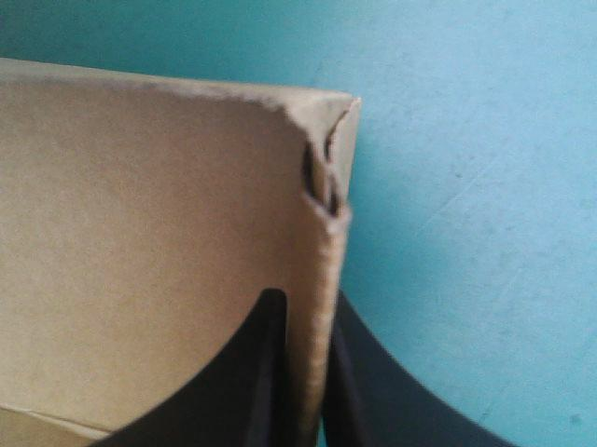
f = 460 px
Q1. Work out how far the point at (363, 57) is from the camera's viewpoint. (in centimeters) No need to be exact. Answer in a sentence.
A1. From the look of it, the point at (363, 57) is 21 cm from the camera.

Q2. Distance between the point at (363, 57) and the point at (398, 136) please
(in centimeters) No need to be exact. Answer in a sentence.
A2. The estimated distance from the point at (398, 136) to the point at (363, 57) is 4 cm.

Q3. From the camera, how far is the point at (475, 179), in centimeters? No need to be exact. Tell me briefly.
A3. The scene depth at the point at (475, 179) is 20 cm.

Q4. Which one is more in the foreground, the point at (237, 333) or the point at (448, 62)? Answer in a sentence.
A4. When the point at (237, 333) and the point at (448, 62) are compared by distance to the camera, the closer is the point at (237, 333).

